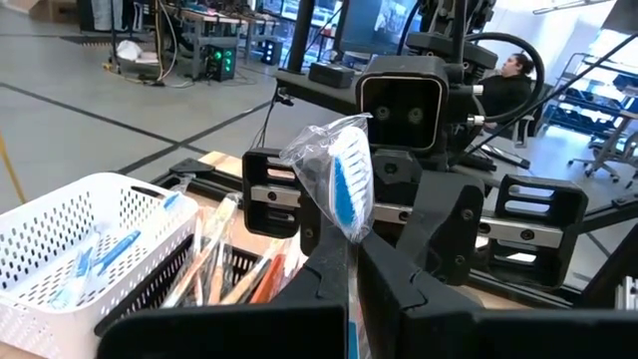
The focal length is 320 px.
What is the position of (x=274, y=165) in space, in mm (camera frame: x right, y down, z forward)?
(-30, -11, 205)

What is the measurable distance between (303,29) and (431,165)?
35.85 inches

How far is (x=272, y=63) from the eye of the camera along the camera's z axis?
5361 millimetres

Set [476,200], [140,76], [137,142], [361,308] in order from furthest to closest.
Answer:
[140,76] → [137,142] → [476,200] → [361,308]

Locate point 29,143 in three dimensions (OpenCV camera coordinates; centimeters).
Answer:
(-194.2, -26.3, 212.1)

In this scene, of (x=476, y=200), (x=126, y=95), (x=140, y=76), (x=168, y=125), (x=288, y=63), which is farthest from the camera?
(x=140, y=76)

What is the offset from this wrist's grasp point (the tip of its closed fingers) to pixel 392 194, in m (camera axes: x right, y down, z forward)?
(0.030, -0.012, 0.076)

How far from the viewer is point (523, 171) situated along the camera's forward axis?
3.097 ft

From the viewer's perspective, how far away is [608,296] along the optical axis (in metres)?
0.470

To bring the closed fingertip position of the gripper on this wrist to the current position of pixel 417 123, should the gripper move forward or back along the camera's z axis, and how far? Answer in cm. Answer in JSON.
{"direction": "forward", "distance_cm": 7.7}

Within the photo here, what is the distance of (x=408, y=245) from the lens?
5.13 inches

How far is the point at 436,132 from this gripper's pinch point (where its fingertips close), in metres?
0.106

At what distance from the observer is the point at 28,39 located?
13.600 ft

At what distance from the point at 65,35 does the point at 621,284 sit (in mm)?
6310

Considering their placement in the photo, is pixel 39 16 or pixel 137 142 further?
pixel 39 16

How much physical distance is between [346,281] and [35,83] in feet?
13.357

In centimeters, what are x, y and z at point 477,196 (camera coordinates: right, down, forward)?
(7.5, 0.7, 15.5)

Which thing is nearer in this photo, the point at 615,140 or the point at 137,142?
the point at 137,142

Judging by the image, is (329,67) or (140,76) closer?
(329,67)

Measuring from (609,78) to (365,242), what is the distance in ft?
17.808

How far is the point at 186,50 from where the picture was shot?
4.084 m

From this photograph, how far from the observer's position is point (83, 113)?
269.3 cm

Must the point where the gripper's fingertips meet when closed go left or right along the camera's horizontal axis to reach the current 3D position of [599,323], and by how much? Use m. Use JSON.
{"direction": "right", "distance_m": 0.021}

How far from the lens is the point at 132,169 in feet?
7.004

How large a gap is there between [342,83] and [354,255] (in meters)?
0.926

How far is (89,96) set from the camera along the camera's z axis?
3016 mm

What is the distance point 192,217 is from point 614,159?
16.848 feet
